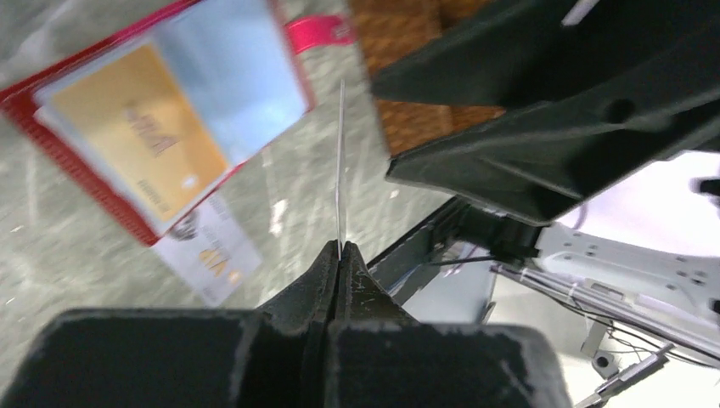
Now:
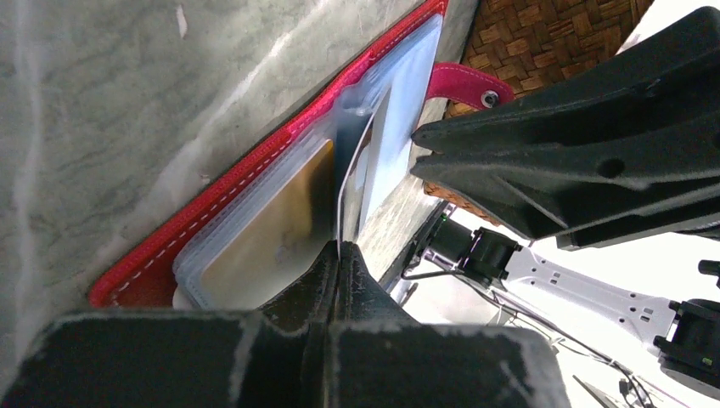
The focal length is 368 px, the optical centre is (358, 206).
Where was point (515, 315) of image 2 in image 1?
[611, 325]
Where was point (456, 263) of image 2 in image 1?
[487, 249]
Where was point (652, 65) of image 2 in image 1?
out of view
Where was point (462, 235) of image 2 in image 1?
[486, 218]
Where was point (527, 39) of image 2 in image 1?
out of view
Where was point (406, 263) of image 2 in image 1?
[428, 252]
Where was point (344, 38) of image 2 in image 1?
out of view
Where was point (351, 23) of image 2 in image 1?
out of view
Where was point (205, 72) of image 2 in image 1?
out of view
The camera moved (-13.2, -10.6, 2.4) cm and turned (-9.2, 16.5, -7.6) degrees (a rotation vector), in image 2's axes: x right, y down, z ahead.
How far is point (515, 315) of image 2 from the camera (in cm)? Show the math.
Same point in image 1: (611, 325)
Lens distortion: small
With the camera's turn undone = (611, 325) rotated by (9.2, -16.5, 7.6) degrees = (461, 272)
Disparity in x = 461 − 515 = -54 px
Pixels from centre = 461 − 358 = 103 px
Depth = (focal length × move right − pixels from centre × move ahead) ÷ disparity = (368 × (-13.2) − 103 × 2.4) ÷ (-54) = (-4857.6 − 247.2) ÷ (-54) = -5104.8 ÷ (-54) = 94.5 cm
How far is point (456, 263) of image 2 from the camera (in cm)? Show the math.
Same point in image 1: (487, 249)
Lens distortion: small
With the camera's turn undone = (487, 249) rotated by (9.2, -16.5, 7.6) degrees = (373, 198)
Disparity in x = 373 − 456 = -83 px
Pixels from centre = 373 − 358 = 15 px
Depth = (focal length × move right − pixels from centre × move ahead) ÷ disparity = (368 × (-13.2) − 15 × 2.4) ÷ (-83) = (-4857.6 − 36) ÷ (-83) = -4893.6 ÷ (-83) = 59.0 cm
